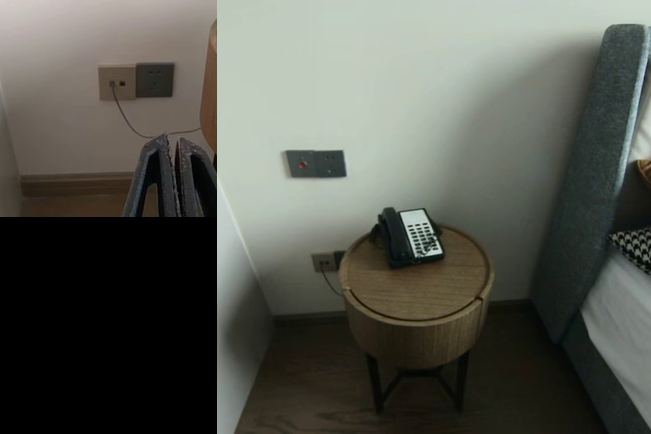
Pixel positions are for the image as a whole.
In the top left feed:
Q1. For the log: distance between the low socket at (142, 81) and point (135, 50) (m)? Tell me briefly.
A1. The low socket at (142, 81) and point (135, 50) sit about 0.081 m from each other.

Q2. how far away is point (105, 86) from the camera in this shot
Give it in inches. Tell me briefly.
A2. The depth of point (105, 86) is 39.6 in.

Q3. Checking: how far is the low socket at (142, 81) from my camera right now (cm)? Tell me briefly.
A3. The camera sees the low socket at (142, 81) at a depth of 100.1 cm.

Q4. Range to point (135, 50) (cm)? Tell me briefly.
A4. The camera sees point (135, 50) at a depth of 95.7 cm.

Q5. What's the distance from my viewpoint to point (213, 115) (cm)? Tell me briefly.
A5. The depth of point (213, 115) is 65.7 cm.

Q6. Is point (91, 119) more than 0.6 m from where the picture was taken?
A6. Yes

